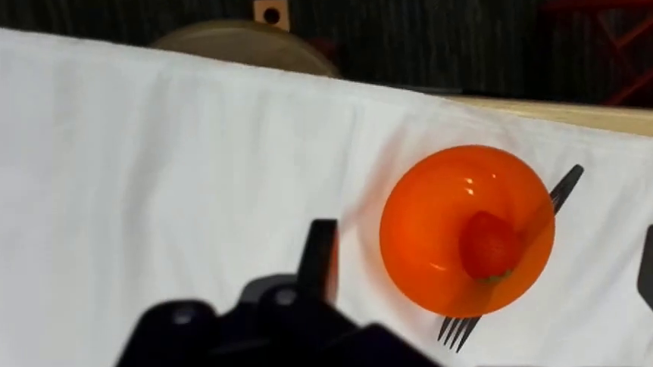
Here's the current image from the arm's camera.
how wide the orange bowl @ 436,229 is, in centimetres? Close to 12.3 centimetres.
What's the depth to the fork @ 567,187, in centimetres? 41.7 centimetres or so.
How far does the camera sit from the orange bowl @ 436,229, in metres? It's 0.397 metres away.
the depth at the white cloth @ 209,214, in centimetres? Depth: 39.4 centimetres.
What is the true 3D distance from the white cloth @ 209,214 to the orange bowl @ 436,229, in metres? approx 0.162 metres
